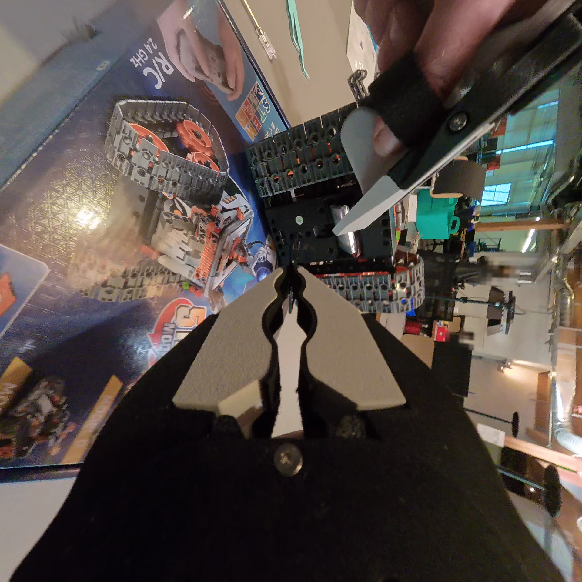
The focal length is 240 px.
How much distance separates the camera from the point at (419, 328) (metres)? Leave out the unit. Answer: 4.221
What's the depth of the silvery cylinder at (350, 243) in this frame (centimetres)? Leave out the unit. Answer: 19.9
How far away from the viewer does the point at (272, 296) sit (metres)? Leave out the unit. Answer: 0.104
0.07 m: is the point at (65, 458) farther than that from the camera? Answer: yep
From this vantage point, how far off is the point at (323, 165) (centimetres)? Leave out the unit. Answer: 17.6
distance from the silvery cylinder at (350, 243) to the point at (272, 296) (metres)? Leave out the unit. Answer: 0.117
